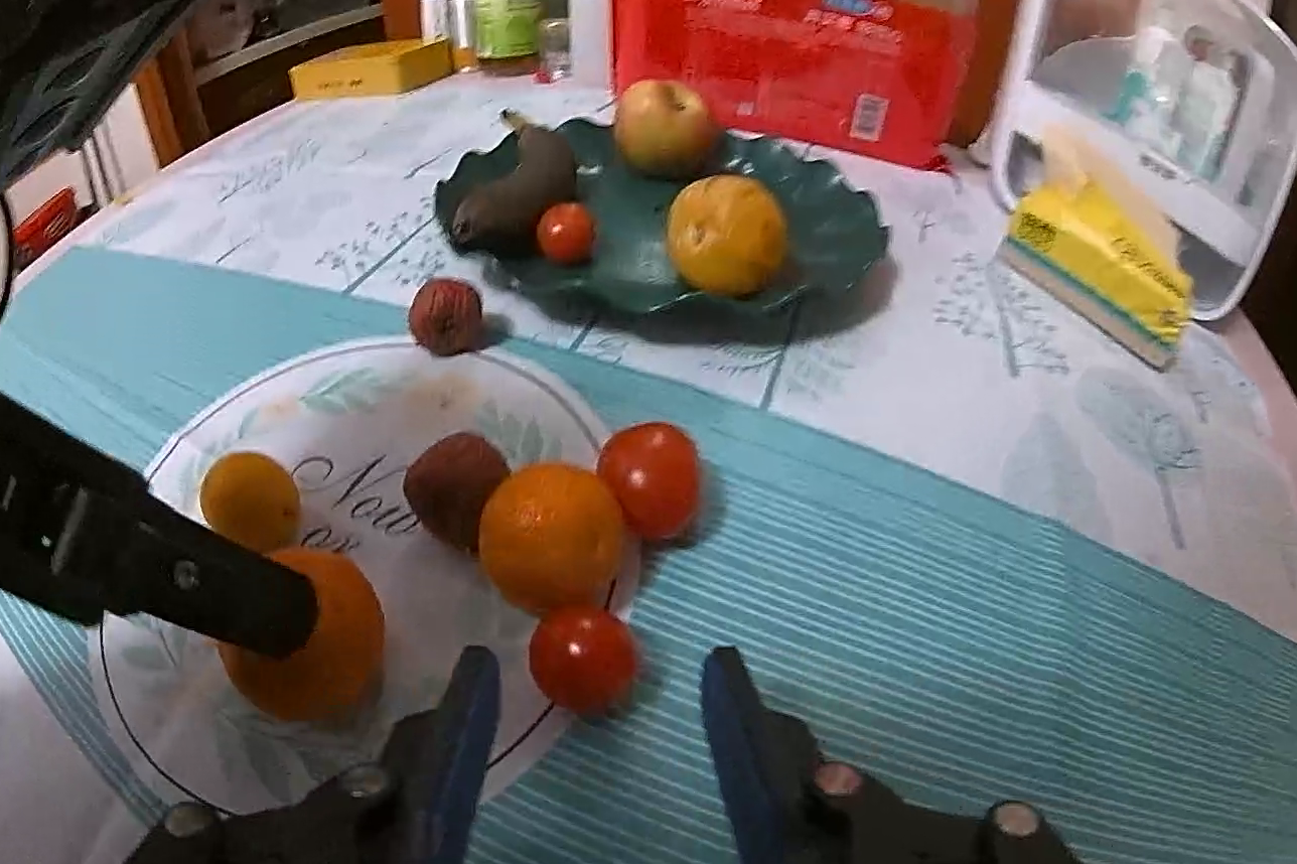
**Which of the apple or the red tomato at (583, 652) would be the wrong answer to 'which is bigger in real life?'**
the red tomato

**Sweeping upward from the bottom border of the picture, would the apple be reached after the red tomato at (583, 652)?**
yes

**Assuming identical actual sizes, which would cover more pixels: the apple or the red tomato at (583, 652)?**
the red tomato

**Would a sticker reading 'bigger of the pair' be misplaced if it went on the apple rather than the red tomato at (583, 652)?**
no

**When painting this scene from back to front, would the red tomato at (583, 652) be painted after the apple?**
yes

